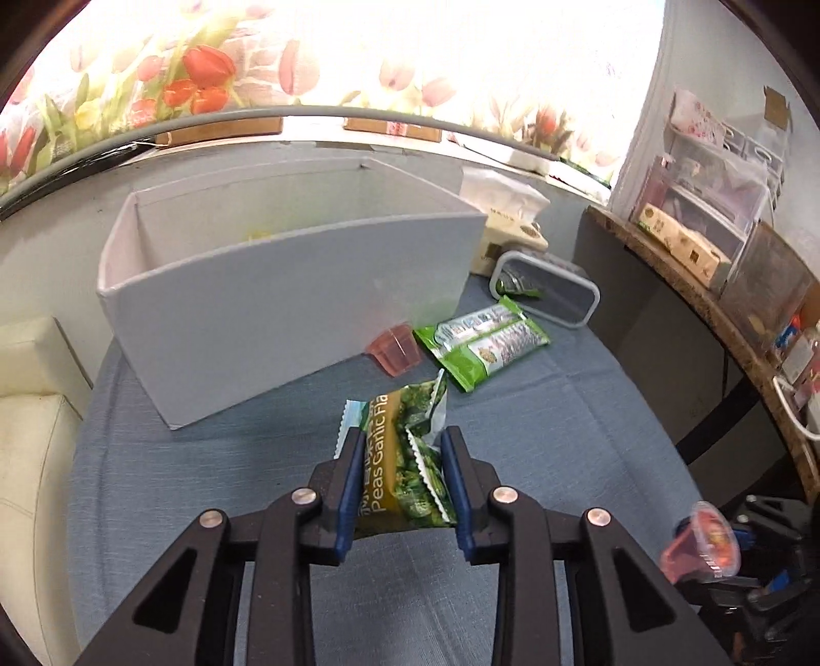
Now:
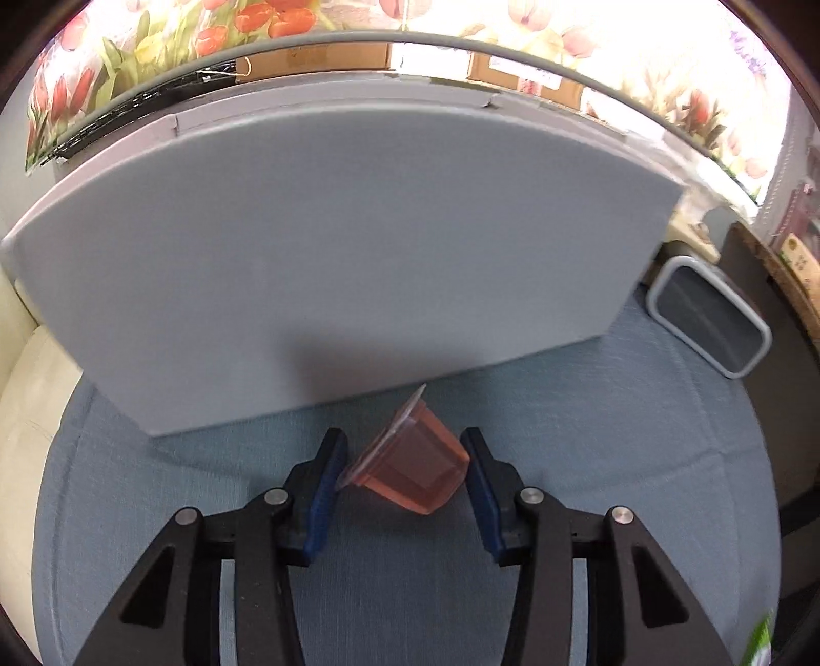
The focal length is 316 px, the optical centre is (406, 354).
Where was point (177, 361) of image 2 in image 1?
[210, 361]
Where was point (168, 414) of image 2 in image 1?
[192, 405]
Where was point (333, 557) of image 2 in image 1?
[316, 463]
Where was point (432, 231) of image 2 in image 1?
[337, 276]
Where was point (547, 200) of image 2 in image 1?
[390, 249]
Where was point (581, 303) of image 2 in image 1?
[427, 298]
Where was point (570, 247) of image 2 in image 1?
[409, 268]
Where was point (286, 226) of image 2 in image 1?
[276, 282]
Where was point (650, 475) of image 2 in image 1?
[504, 392]
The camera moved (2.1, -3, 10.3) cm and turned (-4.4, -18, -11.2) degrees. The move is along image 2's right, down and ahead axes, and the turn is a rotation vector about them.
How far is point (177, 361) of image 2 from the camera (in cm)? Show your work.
Match in image 1: (210, 361)
Lens distortion: too large to triangulate
Estimated depth: about 9.0 cm
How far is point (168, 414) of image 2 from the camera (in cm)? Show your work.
Match in image 1: (192, 405)
Lens distortion: too large to triangulate
Estimated depth: about 10.9 cm
